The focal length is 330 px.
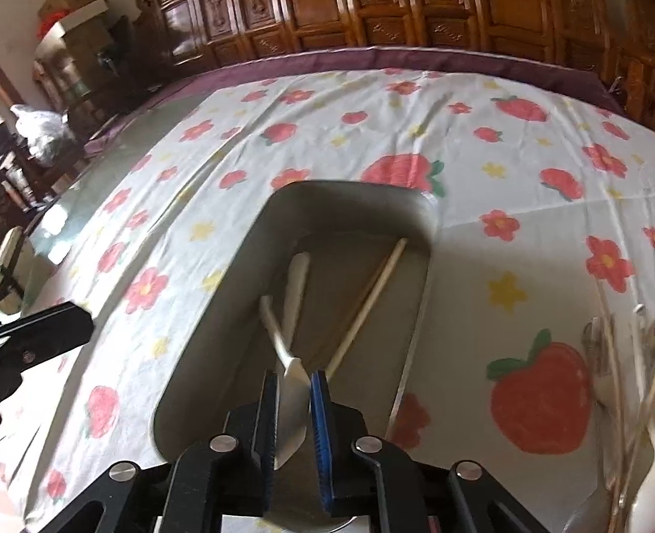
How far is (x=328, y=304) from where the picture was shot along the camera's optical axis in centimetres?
23.0

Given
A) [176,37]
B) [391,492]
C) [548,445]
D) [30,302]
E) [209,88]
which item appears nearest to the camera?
[391,492]

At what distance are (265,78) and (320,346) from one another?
1000mm

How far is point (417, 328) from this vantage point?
7.95 inches

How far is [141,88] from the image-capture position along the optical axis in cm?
133.5

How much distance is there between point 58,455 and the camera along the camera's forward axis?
18.6cm

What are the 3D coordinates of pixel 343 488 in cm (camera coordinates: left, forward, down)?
(-0.5, 6.1, 4.9)

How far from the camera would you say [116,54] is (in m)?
1.115

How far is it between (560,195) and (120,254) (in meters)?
0.484

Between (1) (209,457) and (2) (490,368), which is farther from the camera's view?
(2) (490,368)

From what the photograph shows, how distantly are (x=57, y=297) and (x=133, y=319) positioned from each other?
187 mm

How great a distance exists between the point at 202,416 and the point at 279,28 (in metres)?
1.358

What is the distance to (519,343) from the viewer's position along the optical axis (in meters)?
0.184

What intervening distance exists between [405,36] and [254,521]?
125.9 centimetres

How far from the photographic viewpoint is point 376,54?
87.0 cm

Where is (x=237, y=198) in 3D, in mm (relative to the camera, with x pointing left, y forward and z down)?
(95, 336, -75)

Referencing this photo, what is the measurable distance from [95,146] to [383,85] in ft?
4.360

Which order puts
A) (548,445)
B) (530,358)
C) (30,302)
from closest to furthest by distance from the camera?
(548,445) < (530,358) < (30,302)

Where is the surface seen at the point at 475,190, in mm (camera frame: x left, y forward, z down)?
(-137, 273, -72)

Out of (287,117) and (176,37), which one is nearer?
(287,117)

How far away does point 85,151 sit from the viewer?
1183 mm

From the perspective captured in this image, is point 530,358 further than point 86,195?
No

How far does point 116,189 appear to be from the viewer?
0.454 meters
